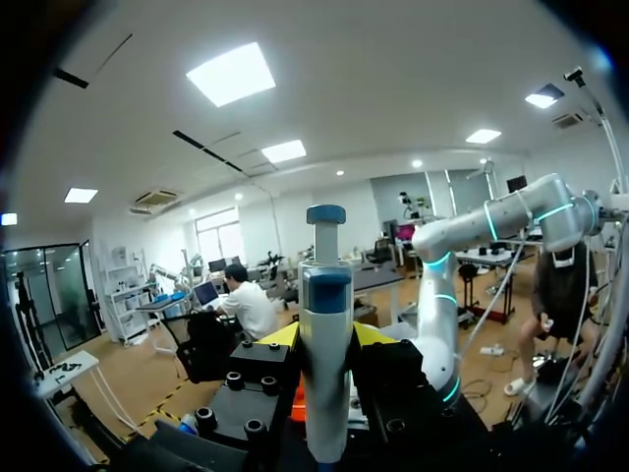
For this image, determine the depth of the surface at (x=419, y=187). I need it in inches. 207.3 inches
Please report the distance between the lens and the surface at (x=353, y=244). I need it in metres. 5.371 metres
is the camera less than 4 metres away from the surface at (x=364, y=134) Yes
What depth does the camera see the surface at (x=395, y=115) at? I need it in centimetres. 226.3 centimetres
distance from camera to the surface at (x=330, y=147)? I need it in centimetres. 317.0 centimetres
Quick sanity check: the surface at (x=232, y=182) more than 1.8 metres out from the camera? Yes
